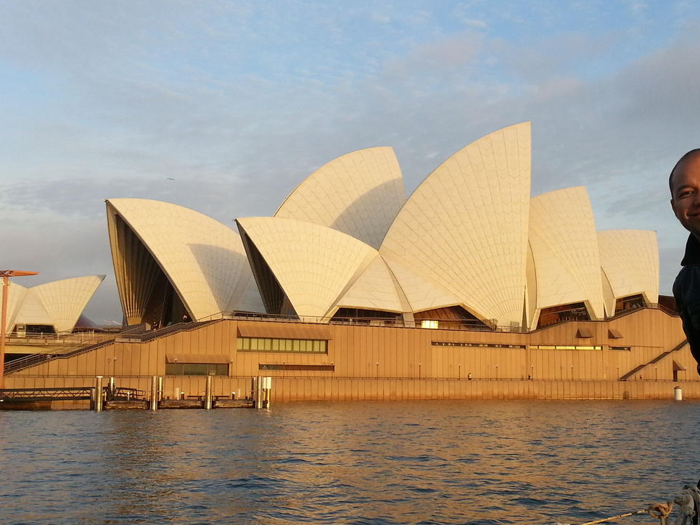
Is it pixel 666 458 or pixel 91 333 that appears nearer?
pixel 666 458

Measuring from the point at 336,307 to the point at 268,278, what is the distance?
173 inches

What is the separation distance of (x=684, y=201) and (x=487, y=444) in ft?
52.7

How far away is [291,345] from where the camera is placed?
36.5 meters

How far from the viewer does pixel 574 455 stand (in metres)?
15.5

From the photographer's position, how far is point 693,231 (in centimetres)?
226

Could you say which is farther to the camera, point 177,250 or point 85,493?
point 177,250

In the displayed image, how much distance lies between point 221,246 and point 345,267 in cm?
810

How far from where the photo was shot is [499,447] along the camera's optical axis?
55.4 feet

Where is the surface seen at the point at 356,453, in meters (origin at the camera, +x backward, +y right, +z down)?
(-15.58, 0.13, 3.93)

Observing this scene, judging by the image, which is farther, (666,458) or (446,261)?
(446,261)

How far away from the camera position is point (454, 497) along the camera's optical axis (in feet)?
34.3

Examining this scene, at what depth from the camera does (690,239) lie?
2.34m

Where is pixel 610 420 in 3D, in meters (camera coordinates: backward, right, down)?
(-26.12, 9.16, 5.57)

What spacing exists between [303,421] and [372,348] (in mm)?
13602

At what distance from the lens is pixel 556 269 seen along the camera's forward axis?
45100mm

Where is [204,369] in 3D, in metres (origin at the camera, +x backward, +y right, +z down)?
(-34.71, -6.45, 4.81)

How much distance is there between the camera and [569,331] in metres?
41.5

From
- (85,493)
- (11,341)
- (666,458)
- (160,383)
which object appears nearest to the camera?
(85,493)

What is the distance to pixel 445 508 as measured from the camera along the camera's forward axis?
9.58m

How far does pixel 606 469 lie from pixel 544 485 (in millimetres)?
2597

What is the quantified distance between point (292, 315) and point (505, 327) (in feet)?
39.3

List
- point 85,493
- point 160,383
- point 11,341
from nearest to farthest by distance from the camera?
point 85,493 < point 160,383 < point 11,341
